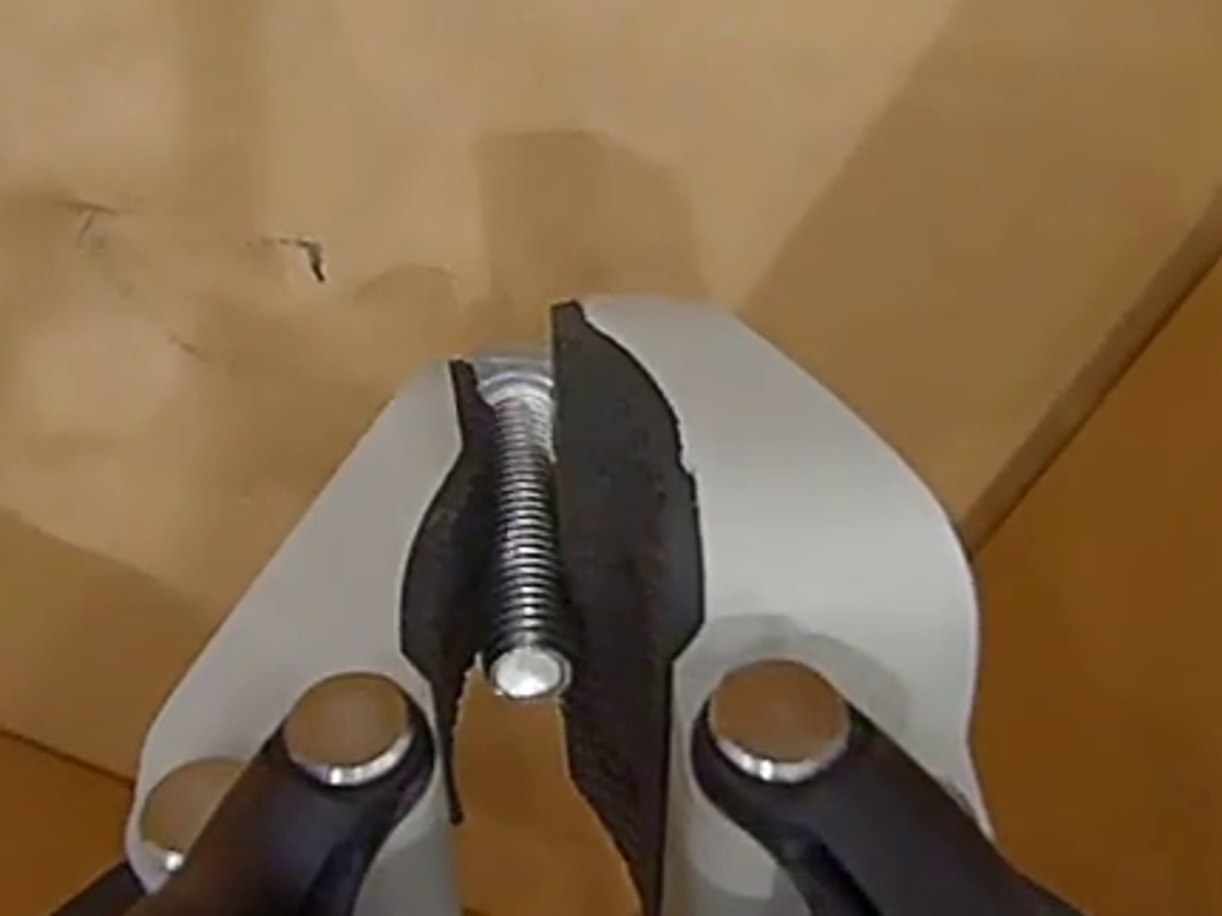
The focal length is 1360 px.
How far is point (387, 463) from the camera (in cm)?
11.4
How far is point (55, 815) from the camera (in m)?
0.156
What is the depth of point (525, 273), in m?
0.147
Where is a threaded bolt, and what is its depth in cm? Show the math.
Location: (528, 628)
Opposite edges: (519, 358), (529, 701)
Apparent span = sqrt((529 - 519)**2 + (701 - 358)**2) = 343 px
Actual span ~ 3.2 cm
Distance from the camera = focal length * actual span / apparent span = 1360 * 3.2 / 343 = 12.7 cm
